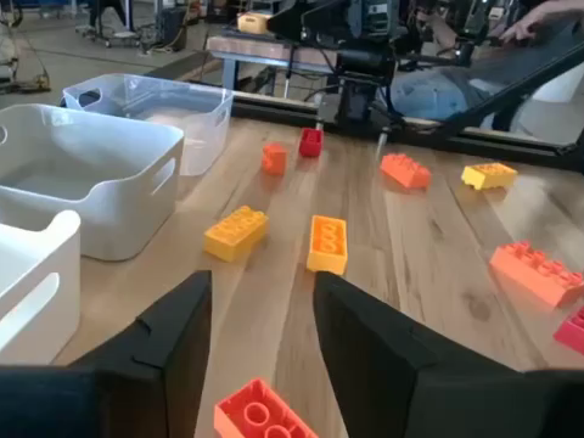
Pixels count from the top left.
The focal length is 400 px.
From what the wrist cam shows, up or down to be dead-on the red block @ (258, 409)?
down
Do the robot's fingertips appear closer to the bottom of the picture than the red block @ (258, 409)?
No.
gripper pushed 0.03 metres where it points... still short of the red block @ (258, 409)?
Yes.
